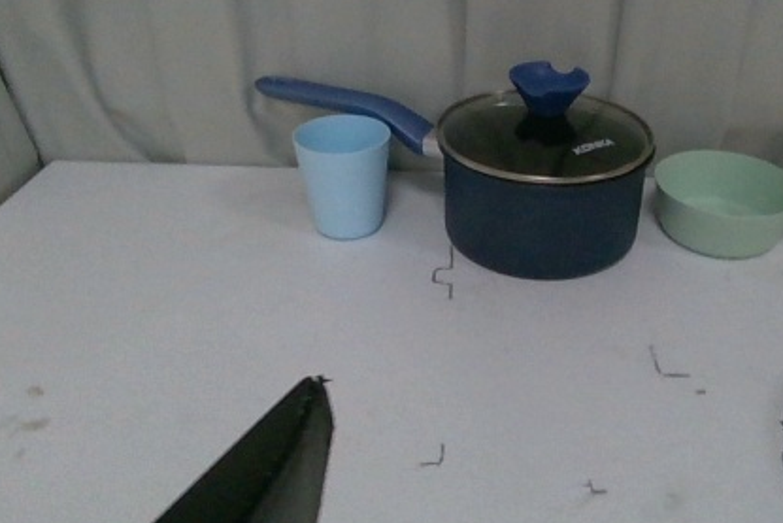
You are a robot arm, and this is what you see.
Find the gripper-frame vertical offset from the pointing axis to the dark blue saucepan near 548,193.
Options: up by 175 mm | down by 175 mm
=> down by 175 mm
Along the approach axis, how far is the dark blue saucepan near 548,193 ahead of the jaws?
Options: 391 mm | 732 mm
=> 391 mm
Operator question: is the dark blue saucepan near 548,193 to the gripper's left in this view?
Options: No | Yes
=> No
